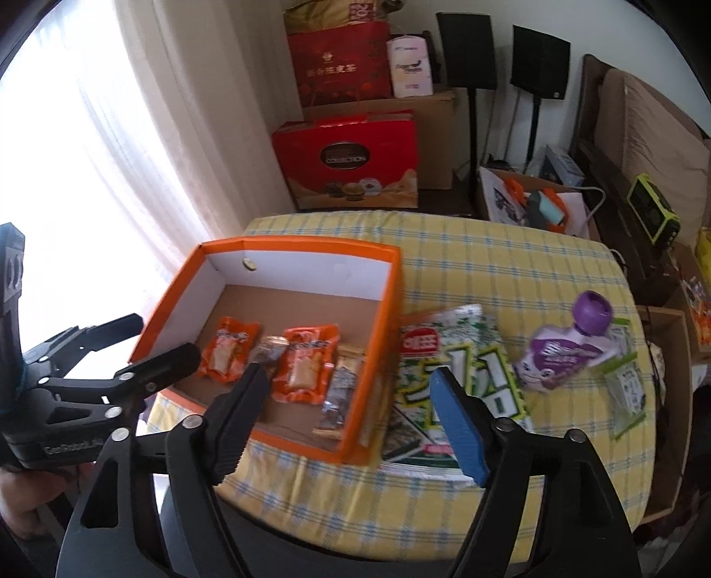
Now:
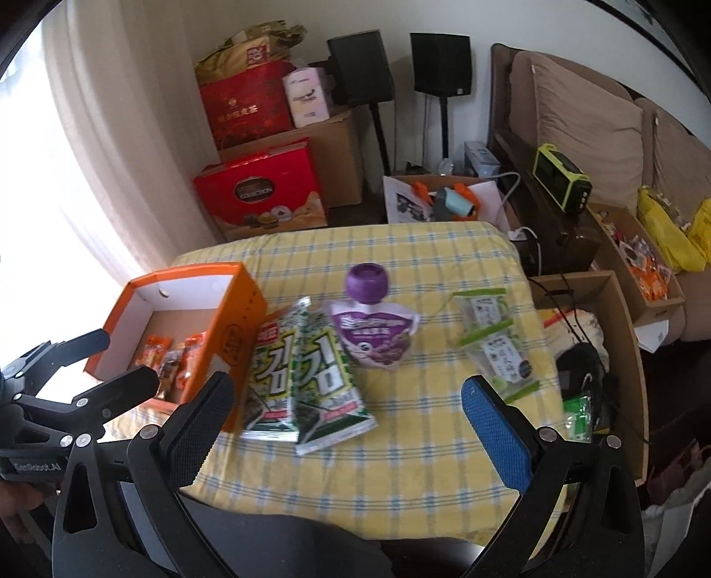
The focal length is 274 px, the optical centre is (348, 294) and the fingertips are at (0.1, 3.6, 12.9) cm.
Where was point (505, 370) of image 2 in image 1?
[631, 401]
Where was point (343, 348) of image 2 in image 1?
[515, 370]
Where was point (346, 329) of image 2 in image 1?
[544, 355]
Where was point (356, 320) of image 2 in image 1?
[562, 349]
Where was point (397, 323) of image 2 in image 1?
[589, 354]
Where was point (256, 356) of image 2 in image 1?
[404, 369]
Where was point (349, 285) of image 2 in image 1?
[583, 315]
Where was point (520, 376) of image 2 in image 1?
[640, 408]
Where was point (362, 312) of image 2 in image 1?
[573, 341]
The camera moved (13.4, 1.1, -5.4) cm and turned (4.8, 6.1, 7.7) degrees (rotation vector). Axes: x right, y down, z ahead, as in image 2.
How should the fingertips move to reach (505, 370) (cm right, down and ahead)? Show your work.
Same point in image 1: (631, 401)
Lens distortion: too large to triangulate
Depth by eye ≈ 21.7 cm
Right of the camera ≈ 14.5 cm
Down from the camera ≈ 7.0 cm
Offset = (right, down, depth) − fingertips = (14.5, 7.0, 21.7) − (0.1, 3.6, 12.9) = (14.4, 3.4, 8.8) cm
If I closed now, would that point be between the fingertips? no
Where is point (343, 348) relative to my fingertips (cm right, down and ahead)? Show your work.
Same point in image 1: (515, 370)
Lens distortion: too large to triangulate
Depth by eye ≈ 26.2 cm
Right of the camera = (x − centre x) × depth / focal length = (343 − 348) × 26.2 / 274 = -0.5 cm
Down from the camera = (y − centre y) × depth / focal length = (348 − 294) × 26.2 / 274 = 5.2 cm
Offset = (right, down, depth) − fingertips = (-0.5, 5.2, 26.2) − (0.1, 3.6, 12.9) = (-0.6, 1.6, 13.3) cm
If I closed now, would that point be between the fingertips? no
